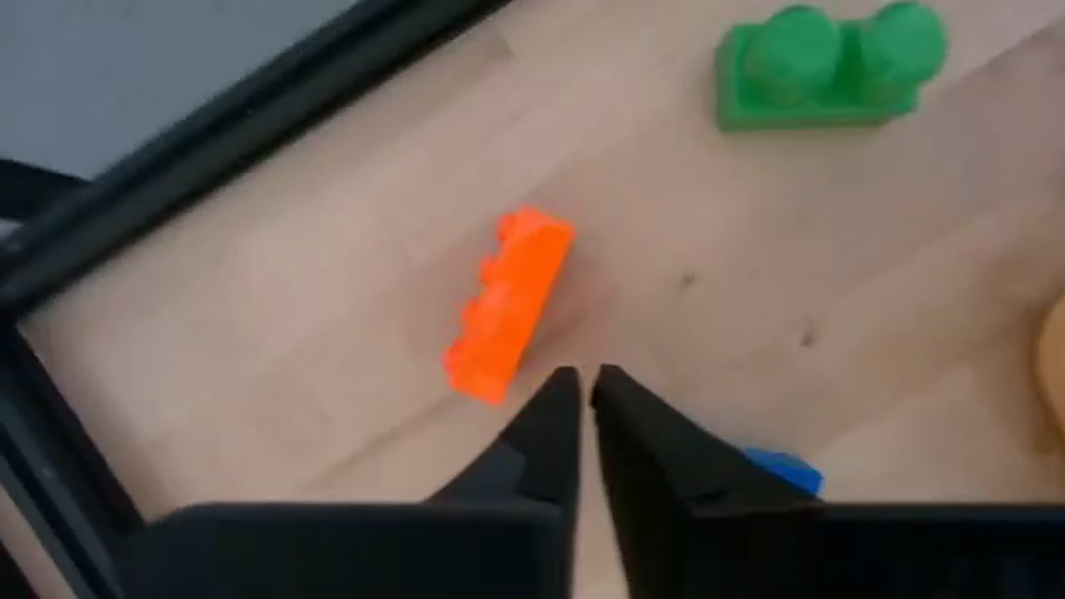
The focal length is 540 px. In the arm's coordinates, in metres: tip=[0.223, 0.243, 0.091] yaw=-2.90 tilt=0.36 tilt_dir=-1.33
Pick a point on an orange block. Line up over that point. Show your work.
Orange block: at (511, 303)
Going straight down, the gripper lands at: (564, 356)
Offset right in the image ≈ -0.019 m
Offset up in the image ≈ 0.020 m
Image right, in the arm's axes = (cos(yaw), sin(yaw)) = (cos(-2.90), sin(-2.90)) = (-0.971, -0.239)
Image up, in the arm's axes = (-sin(yaw), cos(yaw)) = (0.239, -0.971)
Move = offset right · image right + offset up · image up = -0.019 · (-0.971, -0.239) + 0.020 · (0.239, -0.971) = (0.023, -0.015) m
Goal = tip + move = (0.223, 0.243) + (0.023, -0.015) = (0.246, 0.228) m
Distance to move = √(0.023² + (-0.015)²) = 0.027 m
Already lined up (within 0.02 m)? 0.027 ≥ 0.02, so no
